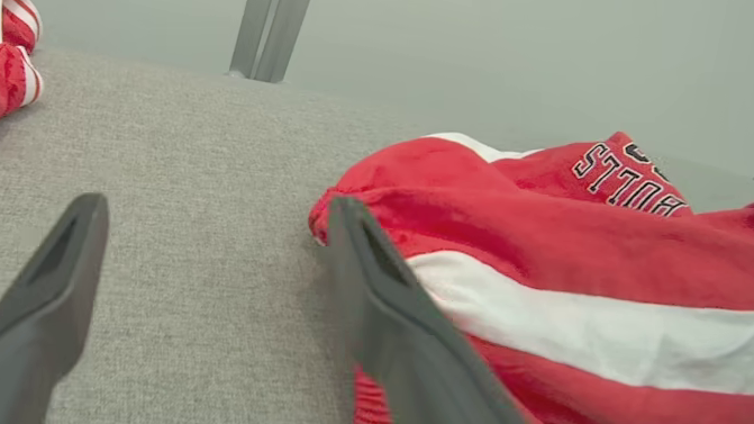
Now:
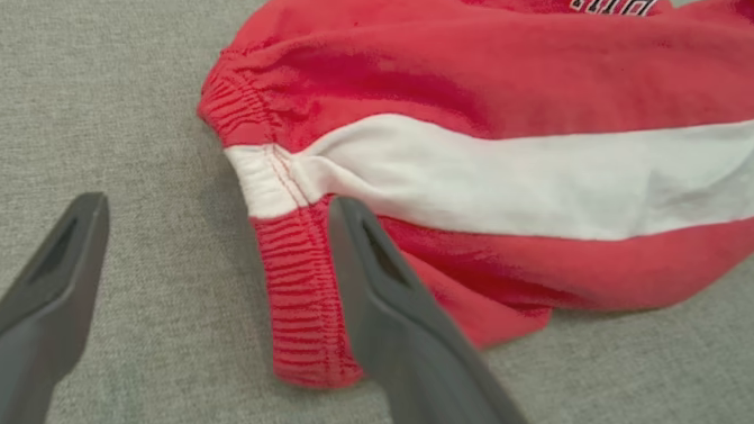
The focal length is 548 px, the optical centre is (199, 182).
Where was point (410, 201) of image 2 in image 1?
[470, 316]
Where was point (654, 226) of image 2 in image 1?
[666, 382]
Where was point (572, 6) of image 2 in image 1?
[608, 201]
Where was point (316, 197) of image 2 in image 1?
hidden
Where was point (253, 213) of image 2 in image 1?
hidden
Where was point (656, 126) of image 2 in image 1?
[670, 303]
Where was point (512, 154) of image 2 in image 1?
[549, 301]
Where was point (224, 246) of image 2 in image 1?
[315, 335]
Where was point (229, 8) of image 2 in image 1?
[326, 160]
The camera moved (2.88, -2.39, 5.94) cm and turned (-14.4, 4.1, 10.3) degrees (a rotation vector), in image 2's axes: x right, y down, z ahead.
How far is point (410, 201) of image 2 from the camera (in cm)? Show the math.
Same point in image 1: (470, 316)
Lens distortion: small
Without the rotation = (470, 316) rotated by (14.4, -4.1, -10.3) degrees = (425, 130)
Parallax in y = 130 - 201 = -71 px
Pixels from centre = 130 - 182 = -52 px
Depth = (focal length * move down - pixels from centre * move ahead) / parallax = (548 * (-2.39) - (-52) * 5.94) / (-71) = (-1309.72 - (-308.88)) / (-71) = -1000.84 / (-71) = 14.1 cm
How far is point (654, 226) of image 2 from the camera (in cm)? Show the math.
Same point in image 1: (666, 382)
Lens distortion: too large to triangulate
Depth ≈ 17.5 cm
